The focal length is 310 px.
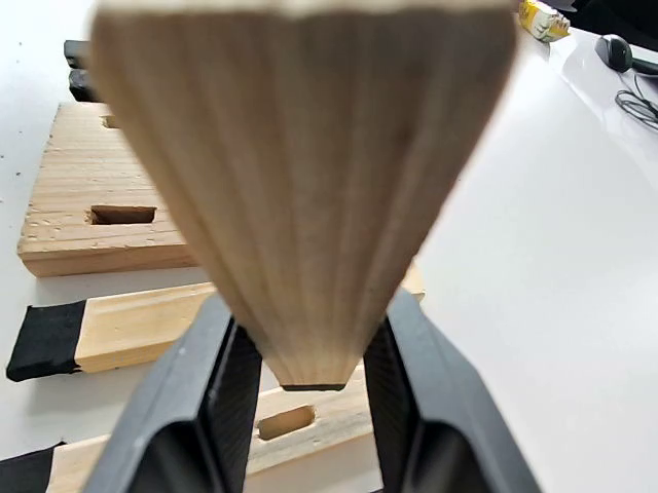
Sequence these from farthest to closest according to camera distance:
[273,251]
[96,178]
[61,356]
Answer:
[96,178] > [61,356] > [273,251]

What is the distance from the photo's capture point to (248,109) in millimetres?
35

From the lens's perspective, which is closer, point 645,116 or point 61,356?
point 61,356

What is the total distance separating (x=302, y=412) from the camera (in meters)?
0.160

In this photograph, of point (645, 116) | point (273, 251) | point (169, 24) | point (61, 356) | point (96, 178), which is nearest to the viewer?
point (169, 24)

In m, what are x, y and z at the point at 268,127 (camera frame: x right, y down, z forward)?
(-0.006, -0.016, 0.036)

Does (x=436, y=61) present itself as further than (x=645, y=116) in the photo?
No

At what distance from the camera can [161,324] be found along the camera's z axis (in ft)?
0.537

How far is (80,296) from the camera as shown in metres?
0.181

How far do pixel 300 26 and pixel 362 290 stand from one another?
0.138ft

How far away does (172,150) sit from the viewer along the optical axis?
0.127 ft

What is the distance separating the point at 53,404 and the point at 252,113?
0.630ft

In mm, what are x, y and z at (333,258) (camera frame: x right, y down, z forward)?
(2, -1, 53)

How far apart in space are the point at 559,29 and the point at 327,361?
810mm

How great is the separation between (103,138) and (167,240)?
96 millimetres

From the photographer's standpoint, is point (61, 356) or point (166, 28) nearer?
point (166, 28)

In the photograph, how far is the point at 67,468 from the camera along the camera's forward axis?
13.6 centimetres

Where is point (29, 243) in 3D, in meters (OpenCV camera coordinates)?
(-0.158, -0.011, 0.166)

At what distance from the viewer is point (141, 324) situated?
0.531ft

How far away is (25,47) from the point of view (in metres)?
0.275

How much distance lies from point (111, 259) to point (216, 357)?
160 millimetres

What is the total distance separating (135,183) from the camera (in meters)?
0.200

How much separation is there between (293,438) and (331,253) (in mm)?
134
